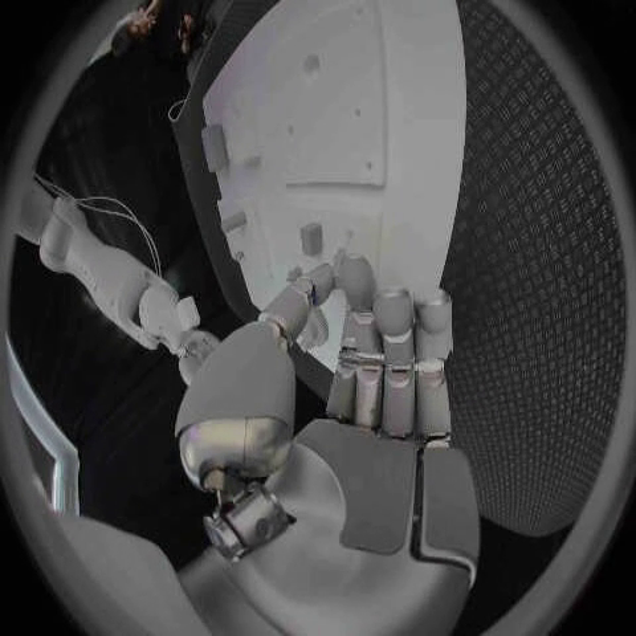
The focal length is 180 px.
Please tell me the depth of the point at (x=468, y=394) as seen from the camera. Use centimeters. Return JSON.
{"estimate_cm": 13.6}
closer one? the point at (x=213, y=323) / the point at (x=268, y=259)
Return JSON.
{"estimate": "point at (x=268, y=259)"}
Measure the straight-line distance from the point at (x=268, y=259) to the point at (x=213, y=323). Use centimeters. Return JSON.
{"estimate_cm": 132.9}
Find the depth of the point at (x=329, y=333). Use centimeters. Return JSON.
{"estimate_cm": 24.5}
